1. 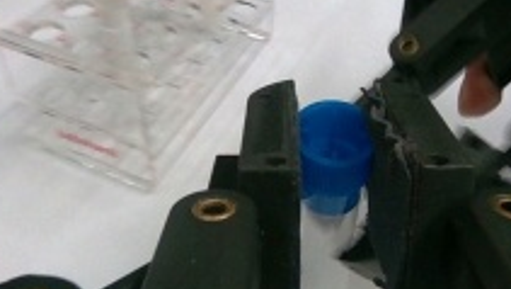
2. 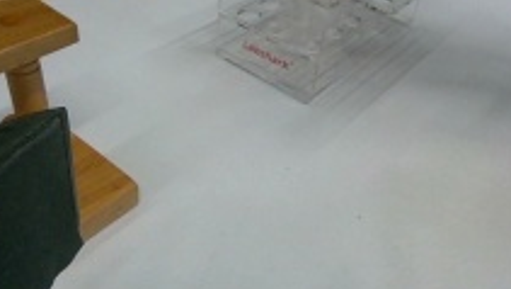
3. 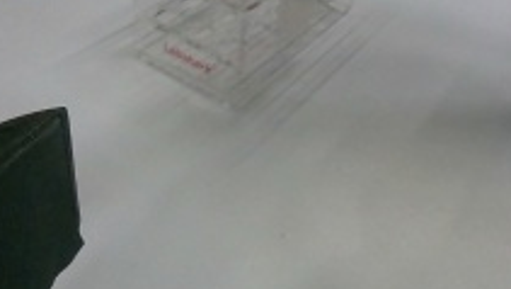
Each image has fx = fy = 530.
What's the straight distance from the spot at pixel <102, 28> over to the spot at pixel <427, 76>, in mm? 229 mm
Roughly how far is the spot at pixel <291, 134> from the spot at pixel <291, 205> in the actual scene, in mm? 52 mm
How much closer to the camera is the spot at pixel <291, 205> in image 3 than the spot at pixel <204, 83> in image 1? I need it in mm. 59 mm
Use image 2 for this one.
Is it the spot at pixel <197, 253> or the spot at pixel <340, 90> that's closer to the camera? the spot at pixel <197, 253>
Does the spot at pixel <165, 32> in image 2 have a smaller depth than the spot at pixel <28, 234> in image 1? no
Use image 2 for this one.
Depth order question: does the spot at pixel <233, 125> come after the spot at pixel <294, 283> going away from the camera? yes
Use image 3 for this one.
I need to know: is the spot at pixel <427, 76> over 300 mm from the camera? yes
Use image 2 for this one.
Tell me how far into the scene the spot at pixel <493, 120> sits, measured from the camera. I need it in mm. 341 mm
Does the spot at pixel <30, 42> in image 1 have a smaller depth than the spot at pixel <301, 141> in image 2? yes
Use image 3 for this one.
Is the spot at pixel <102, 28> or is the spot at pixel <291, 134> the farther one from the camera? the spot at pixel <102, 28>
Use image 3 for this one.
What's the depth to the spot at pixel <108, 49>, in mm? 349 mm
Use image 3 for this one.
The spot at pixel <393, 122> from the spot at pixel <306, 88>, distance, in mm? 60 mm
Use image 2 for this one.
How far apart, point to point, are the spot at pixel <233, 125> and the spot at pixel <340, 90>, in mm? 82 mm
